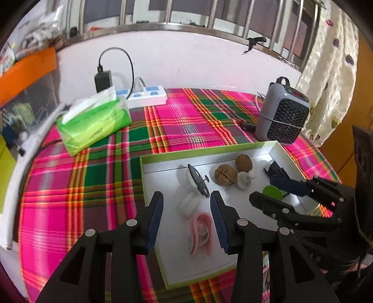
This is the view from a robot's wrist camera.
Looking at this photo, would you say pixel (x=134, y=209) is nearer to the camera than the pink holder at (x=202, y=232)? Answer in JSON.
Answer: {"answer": false}
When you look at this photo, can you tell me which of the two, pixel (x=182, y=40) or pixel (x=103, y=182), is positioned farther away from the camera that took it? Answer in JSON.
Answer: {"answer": "pixel (x=182, y=40)"}
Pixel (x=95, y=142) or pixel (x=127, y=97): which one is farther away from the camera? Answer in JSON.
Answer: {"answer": "pixel (x=127, y=97)"}
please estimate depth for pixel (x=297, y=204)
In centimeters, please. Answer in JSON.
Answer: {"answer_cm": 18.1}
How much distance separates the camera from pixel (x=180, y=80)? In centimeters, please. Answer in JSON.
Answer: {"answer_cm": 43.2}
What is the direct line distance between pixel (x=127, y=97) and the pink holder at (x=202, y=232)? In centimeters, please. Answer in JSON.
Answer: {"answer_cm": 30.5}
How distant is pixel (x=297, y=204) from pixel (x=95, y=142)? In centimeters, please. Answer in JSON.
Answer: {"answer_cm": 37.1}
